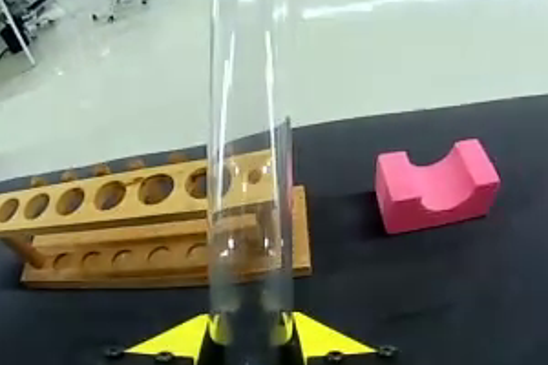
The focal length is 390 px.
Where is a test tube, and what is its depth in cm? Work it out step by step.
Pixel: (251, 4)
Endpoints: (210, 252), (291, 252)
Size in the image = 291 − 210 = 81 px
True size ≈ 2.0 cm
Depth = focal length × true size / size in the image = 390 × 2.0 / 81 = 9.6 cm
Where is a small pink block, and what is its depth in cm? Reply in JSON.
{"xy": [453, 190], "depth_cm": 23.8}
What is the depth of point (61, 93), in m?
2.210
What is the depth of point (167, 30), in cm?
246.4
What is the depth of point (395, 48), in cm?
184.8
